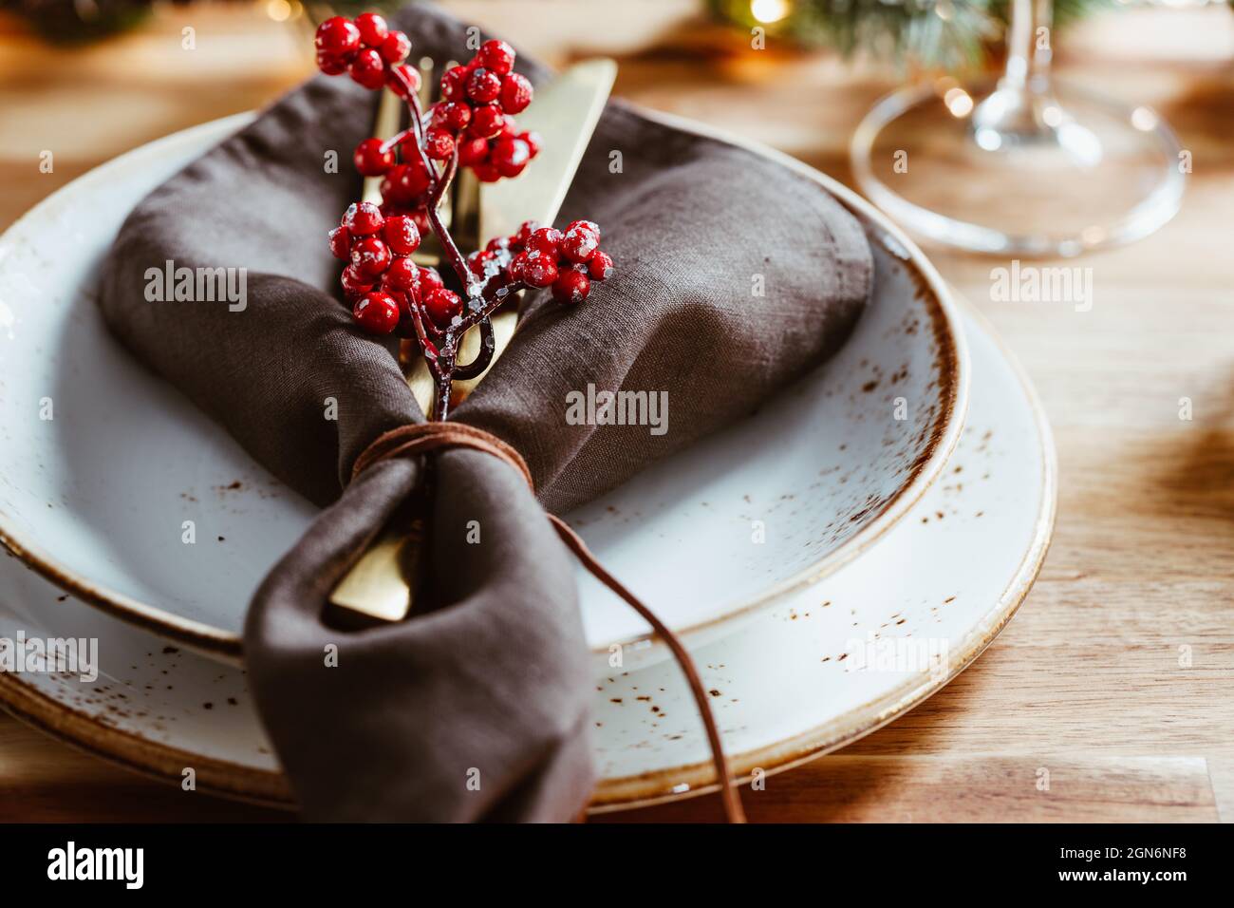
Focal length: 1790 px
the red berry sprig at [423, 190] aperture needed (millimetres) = 80
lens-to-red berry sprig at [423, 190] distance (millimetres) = 415
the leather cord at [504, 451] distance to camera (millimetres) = 350
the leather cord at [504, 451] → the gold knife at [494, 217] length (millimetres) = 93
